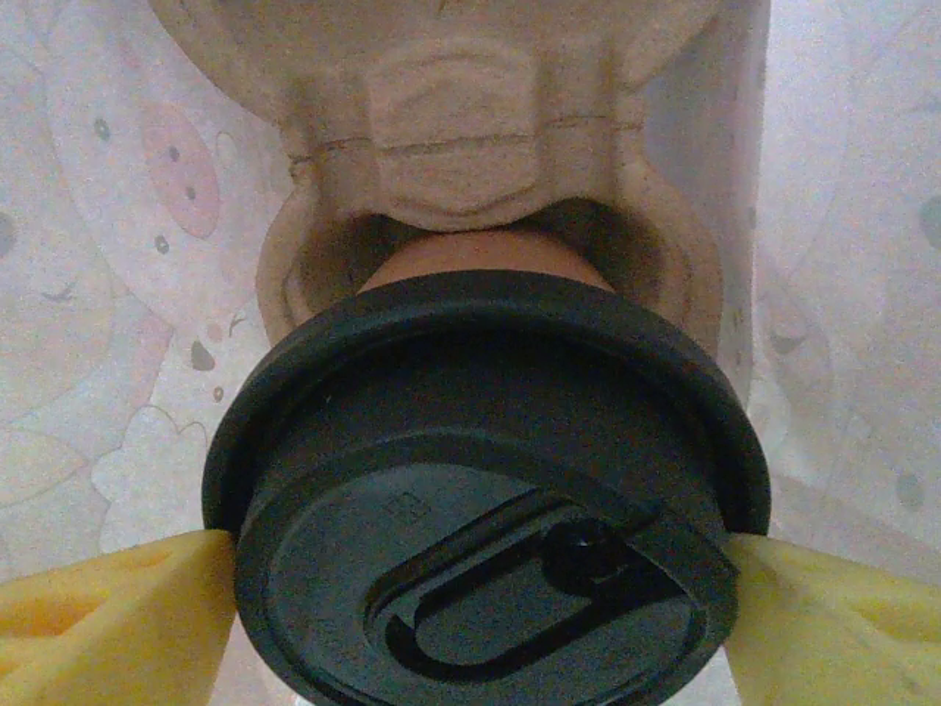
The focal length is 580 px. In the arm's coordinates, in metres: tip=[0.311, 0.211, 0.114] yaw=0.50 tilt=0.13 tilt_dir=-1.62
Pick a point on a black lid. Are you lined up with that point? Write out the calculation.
Black lid: at (481, 478)
Where the gripper would land: (476, 559)
Gap right in the picture ≈ 0.001 m
Gap up in the picture ≈ 0.027 m
Picture right, in the arm's axes = (cos(yaw), sin(yaw)) = (cos(0.50), sin(0.50)) = (0.878, 0.479)
Picture up, in the arm's axes = (-sin(yaw), cos(yaw)) = (-0.479, 0.878)
Move = gap right × picture right + gap up × picture up = 0.001 × (0.878, 0.479) + 0.027 × (-0.479, 0.878) = (-0.012, 0.024) m
Target = tip + move = (0.311, 0.211) + (-0.012, 0.024) = (0.299, 0.235) m
Length of the move = √((-0.012)² + 0.024²) = 0.027 m
Lined up (within 0.02 m)? 0.027 ≥ 0.02, so no
